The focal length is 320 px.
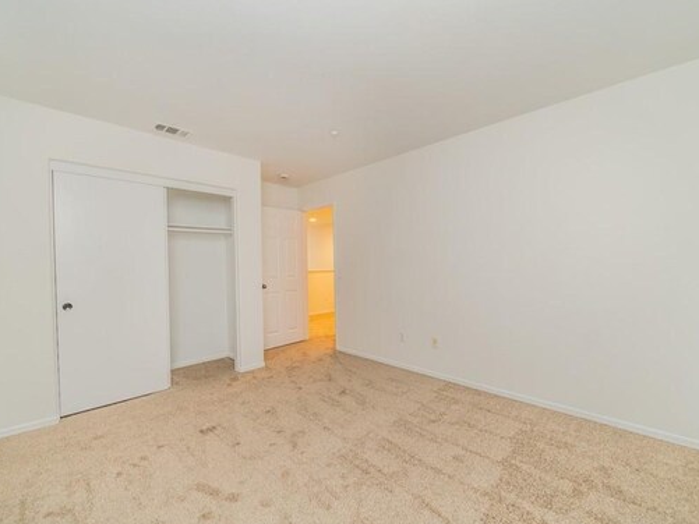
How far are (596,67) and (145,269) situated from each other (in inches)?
159

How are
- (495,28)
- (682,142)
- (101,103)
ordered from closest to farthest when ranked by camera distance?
(495,28) → (682,142) → (101,103)

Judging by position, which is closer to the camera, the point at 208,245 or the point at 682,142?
the point at 682,142

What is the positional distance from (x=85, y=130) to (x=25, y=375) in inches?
80.5

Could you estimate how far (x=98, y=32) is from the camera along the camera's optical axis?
5.84ft

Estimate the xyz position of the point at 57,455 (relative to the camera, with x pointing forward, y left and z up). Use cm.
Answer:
(215, 194, -129)

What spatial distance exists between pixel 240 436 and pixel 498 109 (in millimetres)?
3307

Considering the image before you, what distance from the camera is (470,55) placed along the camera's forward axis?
1.99 m

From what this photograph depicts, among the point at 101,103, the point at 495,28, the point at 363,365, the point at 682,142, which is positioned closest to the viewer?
the point at 495,28

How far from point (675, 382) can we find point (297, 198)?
465 cm

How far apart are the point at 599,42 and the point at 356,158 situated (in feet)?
7.96

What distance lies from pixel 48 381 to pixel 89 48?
8.16 ft

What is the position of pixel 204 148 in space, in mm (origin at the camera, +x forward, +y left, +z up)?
(3500, 1567, 1228)

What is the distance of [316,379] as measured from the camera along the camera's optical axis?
3.43 meters

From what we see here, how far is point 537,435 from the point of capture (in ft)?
7.43

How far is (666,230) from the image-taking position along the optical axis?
217 cm

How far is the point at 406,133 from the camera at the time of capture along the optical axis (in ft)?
10.4

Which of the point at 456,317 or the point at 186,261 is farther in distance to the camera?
the point at 186,261

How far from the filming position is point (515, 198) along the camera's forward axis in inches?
113

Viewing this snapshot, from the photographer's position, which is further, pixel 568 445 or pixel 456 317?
pixel 456 317

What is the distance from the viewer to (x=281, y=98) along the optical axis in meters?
2.48

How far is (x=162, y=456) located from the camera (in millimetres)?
2109

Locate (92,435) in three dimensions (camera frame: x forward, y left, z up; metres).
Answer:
(2.39, 1.90, -1.29)
